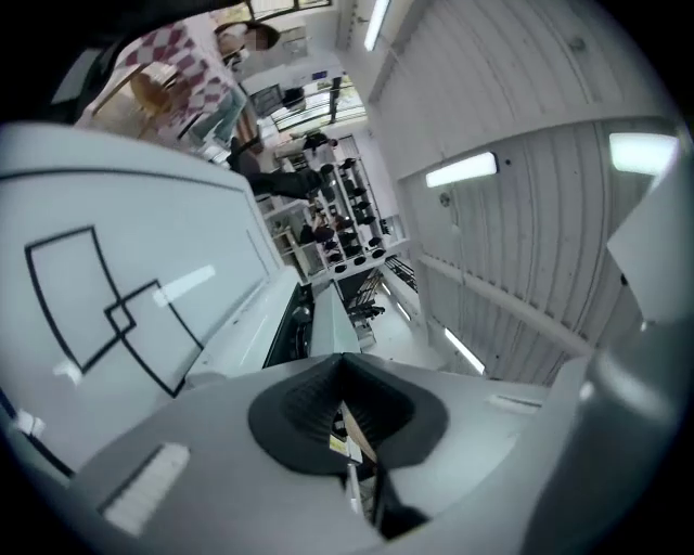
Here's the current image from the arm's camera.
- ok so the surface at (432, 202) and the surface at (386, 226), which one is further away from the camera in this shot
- the surface at (386, 226)
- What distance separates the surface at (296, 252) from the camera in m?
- 3.06 m
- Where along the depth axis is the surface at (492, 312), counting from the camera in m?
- 2.09 m
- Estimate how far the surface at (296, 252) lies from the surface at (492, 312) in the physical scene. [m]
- 3.64 m
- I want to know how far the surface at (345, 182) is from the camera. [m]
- 2.87 m
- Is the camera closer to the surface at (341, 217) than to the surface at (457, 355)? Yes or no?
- yes
